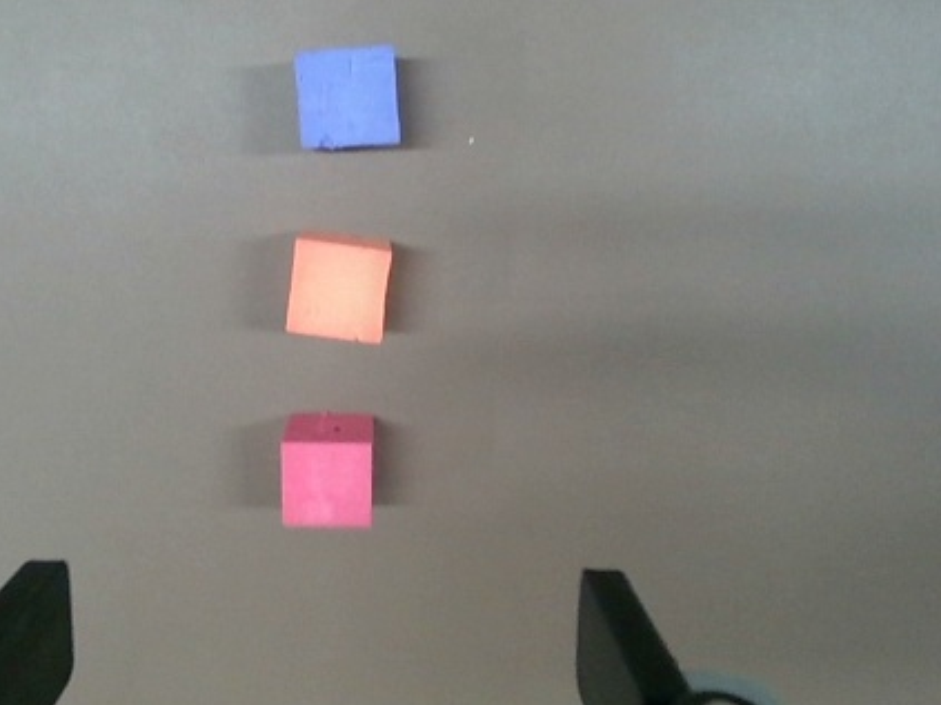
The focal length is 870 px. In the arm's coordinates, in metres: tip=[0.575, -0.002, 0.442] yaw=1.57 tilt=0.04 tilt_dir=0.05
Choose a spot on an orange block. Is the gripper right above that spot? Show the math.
Orange block: pixel (341, 270)
Going straight down, the gripper lands at: (363, 312)
Error right in the image ≈ -0.013 m
Error up in the image ≈ 0.027 m
Image right, in the arm's axes = (cos(yaw), sin(yaw)) = (cos(1.57), sin(1.57)) = (0.001, 1.000)
Image up, in the arm's axes = (-sin(yaw), cos(yaw)) = (-1.000, 0.001)
Move = error right * image right + error up * image up = -0.013 * (0.001, 1.000) + 0.027 * (-1.000, 0.001) = (-0.027, -0.013) m
Goal = tip + move = (0.575, -0.002) + (-0.027, -0.013) = (0.548, -0.015) m
Length of the move = sqrt((-0.027)^2 + (-0.013)^2) = 0.030 m
Lined up (within 0.02 m)? 0.030 >= 0.02, so no
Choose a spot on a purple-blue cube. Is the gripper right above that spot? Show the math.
Purple-blue cube: pixel (345, 87)
Going straight down, the gripper lands at: (363, 312)
Error right in the image ≈ -0.007 m
Error up in the image ≈ 0.140 m
Image right, in the arm's axes = (cos(yaw), sin(yaw)) = (cos(1.57), sin(1.57)) = (0.001, 1.000)
Image up, in the arm's axes = (-sin(yaw), cos(yaw)) = (-1.000, 0.001)
Move = error right * image right + error up * image up = -0.007 * (0.001, 1.000) + 0.140 * (-1.000, 0.001) = (-0.140, -0.007) m
Goal = tip + move = (0.575, -0.002) + (-0.140, -0.007) = (0.435, -0.009) m
Length of the move = sqrt((-0.140)^2 + (-0.007)^2) = 0.140 m
Lined up (within 0.02 m)? 0.140 >= 0.02, so no
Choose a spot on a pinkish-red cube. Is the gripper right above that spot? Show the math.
Pinkish-red cube: pixel (325, 448)
Going straight down, the gripper lands at: (363, 312)
Error right in the image ≈ -0.027 m
Error up in the image ≈ -0.091 m
Image right, in the arm's axes = (cos(yaw), sin(yaw)) = (cos(1.57), sin(1.57)) = (0.001, 1.000)
Image up, in the arm's axes = (-sin(yaw), cos(yaw)) = (-1.000, 0.001)
Move = error right * image right + error up * image up = -0.027 * (0.001, 1.000) + (-0.091) * (-1.000, 0.001) = (0.091, -0.027) m
Goal = tip + move = (0.575, -0.002) + (0.091, -0.027) = (0.666, -0.029) m
Length of the move = sqrt(0.091^2 + (-0.027)^2) = 0.095 m
Lined up (within 0.02 m)? 0.095 >= 0.02, so no
